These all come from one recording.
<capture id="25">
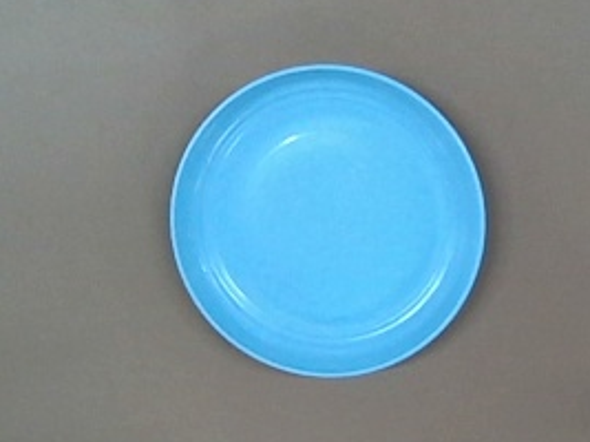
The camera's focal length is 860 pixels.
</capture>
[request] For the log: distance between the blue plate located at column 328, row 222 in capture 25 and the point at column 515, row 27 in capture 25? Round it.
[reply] About 17 centimeters, straight-line.
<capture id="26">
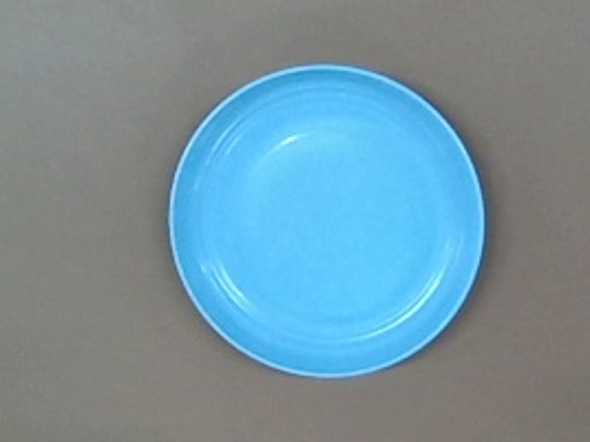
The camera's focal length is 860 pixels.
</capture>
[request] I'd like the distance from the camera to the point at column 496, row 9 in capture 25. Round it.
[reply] 53 centimeters, roughly.
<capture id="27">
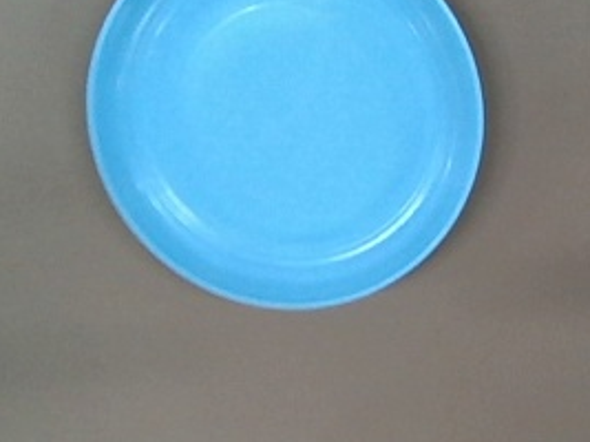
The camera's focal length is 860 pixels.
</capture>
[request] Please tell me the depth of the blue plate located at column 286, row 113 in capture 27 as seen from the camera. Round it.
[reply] Roughly 46 centimeters.
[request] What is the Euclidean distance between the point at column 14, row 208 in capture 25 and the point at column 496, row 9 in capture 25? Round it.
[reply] It comes to 34 centimeters.
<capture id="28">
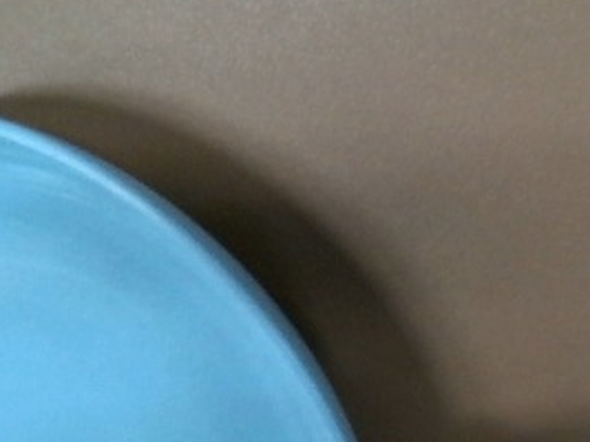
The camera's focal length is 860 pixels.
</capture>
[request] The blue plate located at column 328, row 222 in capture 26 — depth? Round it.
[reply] 56 centimeters from the camera.
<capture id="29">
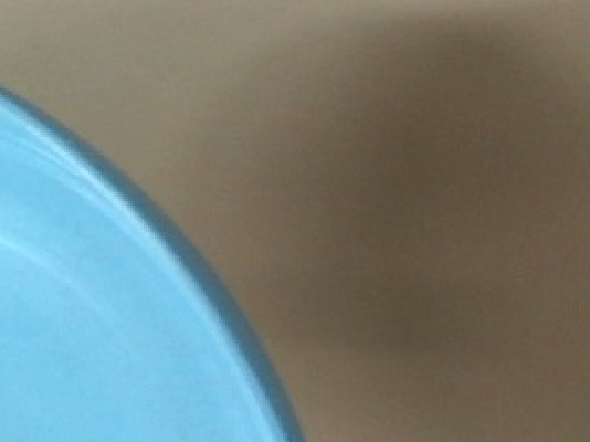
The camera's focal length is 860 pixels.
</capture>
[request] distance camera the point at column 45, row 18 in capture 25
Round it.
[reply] Close to 57 centimeters.
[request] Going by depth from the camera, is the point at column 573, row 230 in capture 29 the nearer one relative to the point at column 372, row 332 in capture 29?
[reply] Yes.
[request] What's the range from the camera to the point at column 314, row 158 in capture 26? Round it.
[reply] The depth is 56 centimeters.
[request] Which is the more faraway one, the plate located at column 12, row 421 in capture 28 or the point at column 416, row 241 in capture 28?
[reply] The plate located at column 12, row 421 in capture 28 is deeper.
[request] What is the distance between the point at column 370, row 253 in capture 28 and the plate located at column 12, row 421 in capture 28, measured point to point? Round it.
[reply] That's roughly 11 centimeters.
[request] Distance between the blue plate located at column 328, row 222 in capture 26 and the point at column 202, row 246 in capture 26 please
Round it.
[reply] My estimate is 8 centimeters.
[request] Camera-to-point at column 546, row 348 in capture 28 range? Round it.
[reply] It's about 16 centimeters away.
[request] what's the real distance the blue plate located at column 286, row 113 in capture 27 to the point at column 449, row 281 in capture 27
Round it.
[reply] 13 centimeters or so.
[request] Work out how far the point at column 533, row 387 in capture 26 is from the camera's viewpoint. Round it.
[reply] Looks like 56 centimeters.
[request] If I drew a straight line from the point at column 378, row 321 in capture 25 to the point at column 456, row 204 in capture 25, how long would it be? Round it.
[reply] approx 9 centimeters
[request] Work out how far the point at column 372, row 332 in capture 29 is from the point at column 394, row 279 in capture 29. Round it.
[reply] About 3 centimeters.
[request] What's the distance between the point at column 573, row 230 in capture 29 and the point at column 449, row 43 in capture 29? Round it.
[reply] I get 7 centimeters.
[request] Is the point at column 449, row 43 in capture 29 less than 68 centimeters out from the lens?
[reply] Yes.
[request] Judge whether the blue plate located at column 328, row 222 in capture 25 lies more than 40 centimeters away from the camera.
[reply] Yes.
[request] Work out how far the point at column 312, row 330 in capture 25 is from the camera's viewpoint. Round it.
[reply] That's 57 centimeters.
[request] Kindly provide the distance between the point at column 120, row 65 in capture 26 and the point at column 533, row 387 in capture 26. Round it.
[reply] Straight line: 34 centimeters.
